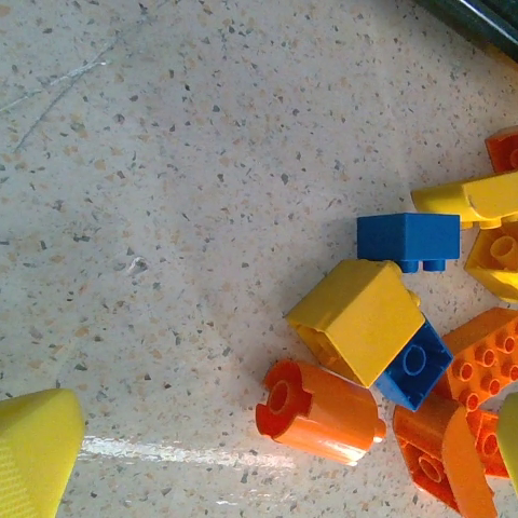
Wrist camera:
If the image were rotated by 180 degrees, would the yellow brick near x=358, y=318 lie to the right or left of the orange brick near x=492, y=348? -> Right.
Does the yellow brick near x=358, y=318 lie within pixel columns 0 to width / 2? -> No.
